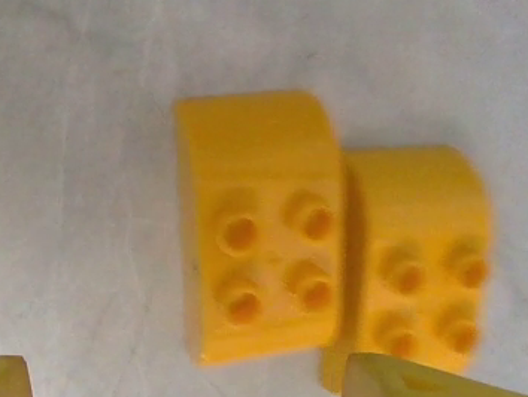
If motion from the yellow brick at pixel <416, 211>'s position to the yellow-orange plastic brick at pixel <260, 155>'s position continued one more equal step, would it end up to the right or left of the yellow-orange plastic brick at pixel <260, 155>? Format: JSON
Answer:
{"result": "left"}
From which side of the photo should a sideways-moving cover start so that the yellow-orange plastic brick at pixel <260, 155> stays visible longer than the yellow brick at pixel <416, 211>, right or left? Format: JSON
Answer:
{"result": "right"}
